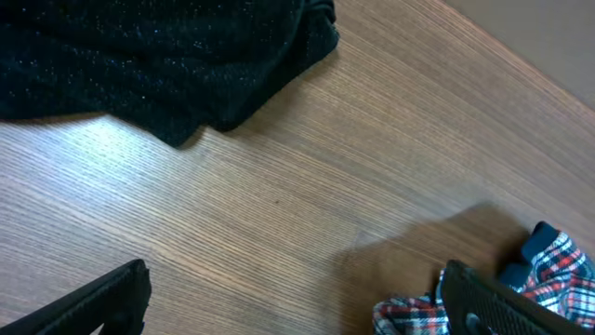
Q1. In this image, is the plaid garment at pixel (554, 279) less than 0.19 m from the tips of the fingers?
A1. no

Q2. Wrist camera view: which way, up or down, to aim the gripper at the black garment at pixel (178, 64)?
A2. up

Q3. What's the depth to the black garment at pixel (178, 64)? Report lengths in metres. No need to be exact. Number only.
A3. 0.20

Q4. For the black garment at pixel (178, 64), what's the left/right correction for the gripper? Report lengths in metres. No need to be exact.
A4. 0.08 left

